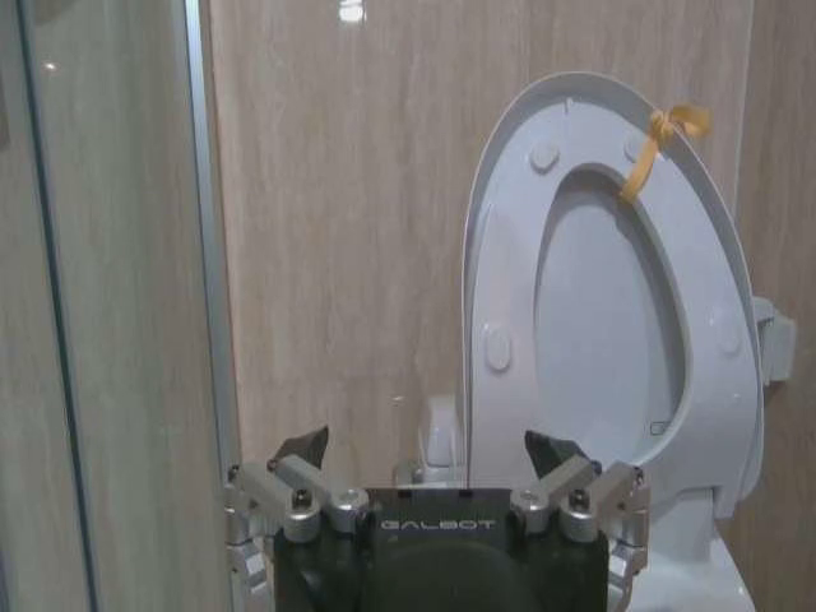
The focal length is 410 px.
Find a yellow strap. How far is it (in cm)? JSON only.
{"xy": [692, 120], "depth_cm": 55.3}
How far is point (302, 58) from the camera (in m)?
0.779
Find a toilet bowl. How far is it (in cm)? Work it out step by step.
Pixel: (610, 338)
Opposite edges: (463, 339), (758, 343)
Size in the image = sqrt((758 - 463)^2 + (343 - 339)^2) = 295 px
Actual size: about 38.3 cm
Distance = focal length * actual size / size in the image = 410 * 38.3 / 295 = 53.2 cm
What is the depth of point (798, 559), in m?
0.766
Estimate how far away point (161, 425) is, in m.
0.621
